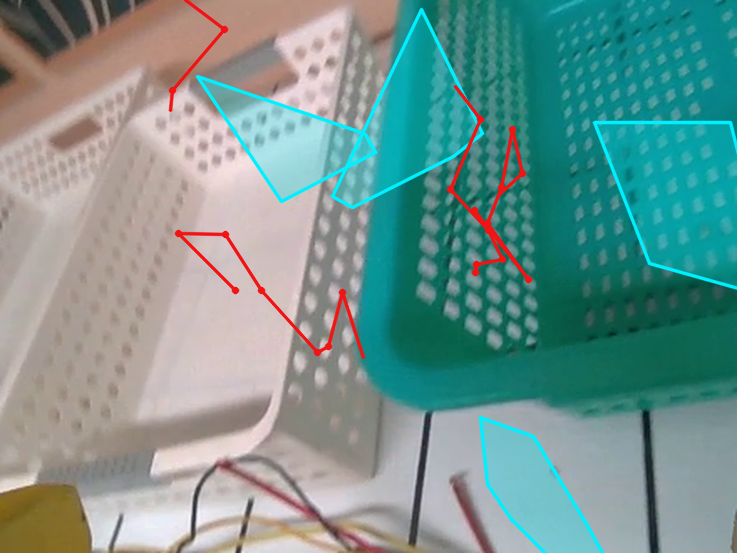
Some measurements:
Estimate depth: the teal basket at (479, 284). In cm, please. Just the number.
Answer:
26.6
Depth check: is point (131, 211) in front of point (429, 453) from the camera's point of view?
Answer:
no
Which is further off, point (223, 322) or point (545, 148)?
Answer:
point (223, 322)
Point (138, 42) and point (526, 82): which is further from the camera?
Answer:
point (138, 42)
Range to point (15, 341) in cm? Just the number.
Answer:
59.0
